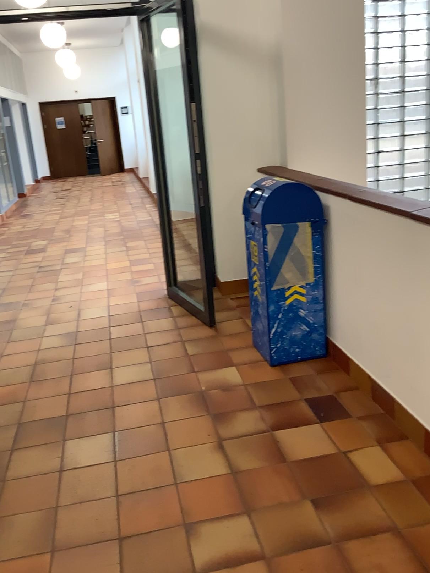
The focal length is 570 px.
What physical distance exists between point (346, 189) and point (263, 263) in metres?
0.65

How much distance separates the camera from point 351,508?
219 cm

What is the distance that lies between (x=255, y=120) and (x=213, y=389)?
2.29m

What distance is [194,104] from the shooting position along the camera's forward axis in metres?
3.70

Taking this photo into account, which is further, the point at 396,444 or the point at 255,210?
the point at 255,210

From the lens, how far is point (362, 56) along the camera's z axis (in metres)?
4.24

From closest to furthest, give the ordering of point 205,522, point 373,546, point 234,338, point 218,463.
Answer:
1. point 373,546
2. point 205,522
3. point 218,463
4. point 234,338

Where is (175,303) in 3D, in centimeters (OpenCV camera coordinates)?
(-32, 14, 457)

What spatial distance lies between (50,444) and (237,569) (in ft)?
3.96

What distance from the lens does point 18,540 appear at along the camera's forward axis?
2.17 meters

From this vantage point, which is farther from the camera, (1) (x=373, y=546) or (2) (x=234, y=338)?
(2) (x=234, y=338)

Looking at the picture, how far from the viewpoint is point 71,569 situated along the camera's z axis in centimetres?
203

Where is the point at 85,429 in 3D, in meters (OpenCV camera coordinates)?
(-0.66, 0.72, 2.90)

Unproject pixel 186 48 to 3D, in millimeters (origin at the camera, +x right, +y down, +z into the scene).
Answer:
(-185, -1542, 3596)

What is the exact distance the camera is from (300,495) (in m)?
2.29

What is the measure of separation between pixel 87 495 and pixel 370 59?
355 cm

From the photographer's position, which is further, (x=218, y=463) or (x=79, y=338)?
(x=79, y=338)

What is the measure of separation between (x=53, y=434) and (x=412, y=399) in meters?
1.75

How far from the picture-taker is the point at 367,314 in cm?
301

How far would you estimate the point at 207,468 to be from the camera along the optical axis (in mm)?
2512

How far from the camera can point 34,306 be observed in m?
4.84

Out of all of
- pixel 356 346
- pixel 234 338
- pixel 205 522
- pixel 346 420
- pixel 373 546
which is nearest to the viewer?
pixel 373 546

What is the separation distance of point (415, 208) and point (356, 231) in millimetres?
608
